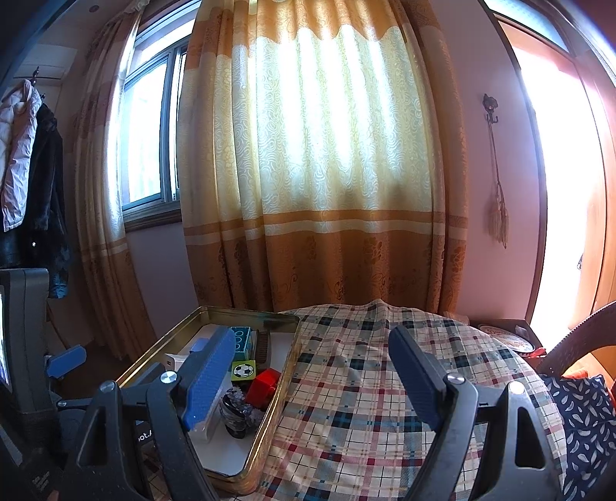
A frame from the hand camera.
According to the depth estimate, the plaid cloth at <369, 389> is 27.4 centimeters from the camera.
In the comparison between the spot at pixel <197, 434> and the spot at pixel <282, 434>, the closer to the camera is the spot at pixel <197, 434>.
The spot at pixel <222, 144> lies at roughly 68.3 centimeters from the camera.
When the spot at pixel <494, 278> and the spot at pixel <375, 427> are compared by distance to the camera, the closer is the spot at pixel <375, 427>.
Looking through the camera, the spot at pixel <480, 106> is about 57.1 centimeters away.
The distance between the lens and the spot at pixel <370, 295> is 71.3 centimeters.
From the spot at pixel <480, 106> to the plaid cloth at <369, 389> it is 100.4 centimeters.
